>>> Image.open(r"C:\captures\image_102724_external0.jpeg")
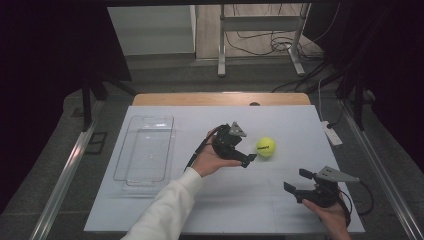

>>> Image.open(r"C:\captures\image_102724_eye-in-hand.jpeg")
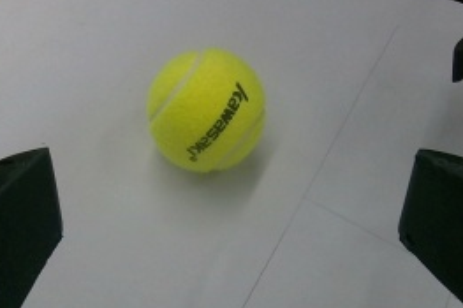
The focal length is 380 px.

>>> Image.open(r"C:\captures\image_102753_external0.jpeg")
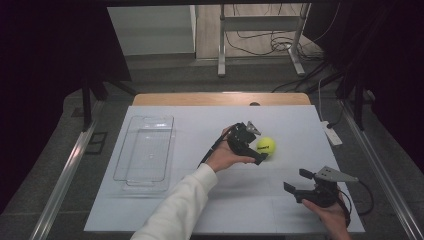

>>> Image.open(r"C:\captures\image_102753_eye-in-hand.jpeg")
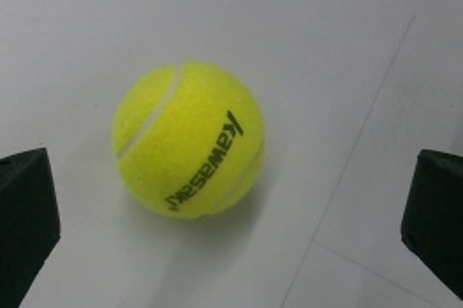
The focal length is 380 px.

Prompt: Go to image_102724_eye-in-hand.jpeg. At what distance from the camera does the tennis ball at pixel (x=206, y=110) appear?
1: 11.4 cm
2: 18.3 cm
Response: 2

